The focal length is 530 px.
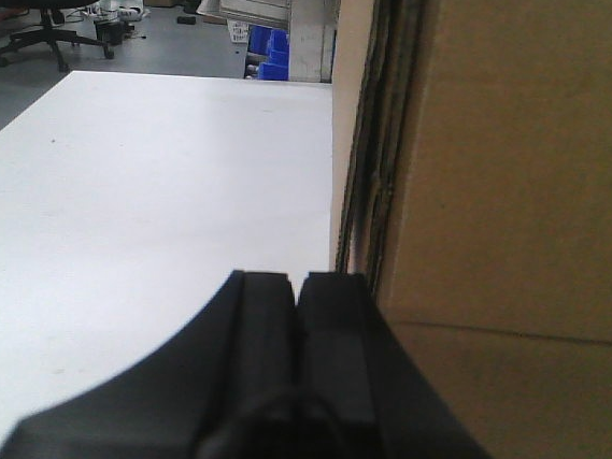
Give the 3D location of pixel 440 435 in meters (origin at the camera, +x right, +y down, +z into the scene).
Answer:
(0.016, 0.025, 0.067)

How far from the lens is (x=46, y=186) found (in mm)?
480

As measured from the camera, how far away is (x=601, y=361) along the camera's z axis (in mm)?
149

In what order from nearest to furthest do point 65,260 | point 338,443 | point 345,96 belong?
1. point 338,443
2. point 345,96
3. point 65,260

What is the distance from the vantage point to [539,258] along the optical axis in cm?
13.2

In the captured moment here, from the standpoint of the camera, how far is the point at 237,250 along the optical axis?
1.379 ft

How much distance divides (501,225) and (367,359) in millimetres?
61

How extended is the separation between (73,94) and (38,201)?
279mm

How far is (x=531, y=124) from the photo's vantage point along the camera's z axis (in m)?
0.116

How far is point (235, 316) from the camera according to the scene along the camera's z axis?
0.094 metres

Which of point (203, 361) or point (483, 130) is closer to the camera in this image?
point (203, 361)

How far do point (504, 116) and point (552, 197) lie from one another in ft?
0.074

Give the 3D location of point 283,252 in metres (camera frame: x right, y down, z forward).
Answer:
(-0.018, 0.018, 0.424)

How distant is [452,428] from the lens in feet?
0.224

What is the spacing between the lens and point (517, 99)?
113 millimetres

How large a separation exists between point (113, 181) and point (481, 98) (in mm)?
446

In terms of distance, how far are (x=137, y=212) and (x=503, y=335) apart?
372 mm

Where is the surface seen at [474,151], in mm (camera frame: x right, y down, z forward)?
(37, -17, 119)

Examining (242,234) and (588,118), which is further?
(242,234)

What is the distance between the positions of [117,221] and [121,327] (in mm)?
128

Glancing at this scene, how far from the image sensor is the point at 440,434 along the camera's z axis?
2.63 inches

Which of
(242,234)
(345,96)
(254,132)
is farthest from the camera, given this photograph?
(254,132)

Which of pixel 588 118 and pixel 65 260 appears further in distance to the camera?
pixel 65 260
